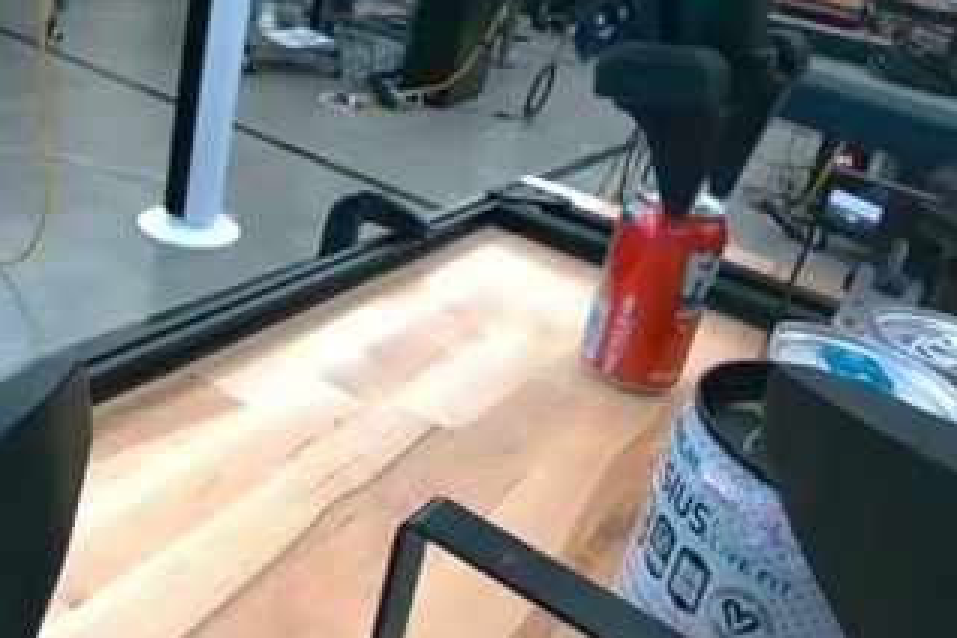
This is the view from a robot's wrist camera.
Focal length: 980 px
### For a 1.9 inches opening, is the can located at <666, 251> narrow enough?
no

